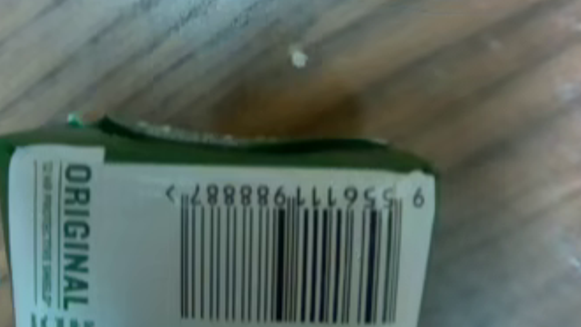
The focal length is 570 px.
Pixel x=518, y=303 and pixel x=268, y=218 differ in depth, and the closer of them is pixel x=268, y=218.
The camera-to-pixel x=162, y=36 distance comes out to 0.095 m.
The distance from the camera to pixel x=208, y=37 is 0.095 m.
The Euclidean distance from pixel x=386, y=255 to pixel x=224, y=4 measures 0.050 m.
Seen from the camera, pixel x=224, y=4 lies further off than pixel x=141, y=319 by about 0.029 m.
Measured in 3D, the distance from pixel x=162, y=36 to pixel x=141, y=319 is 0.049 m.
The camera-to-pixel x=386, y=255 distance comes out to 0.069 m.
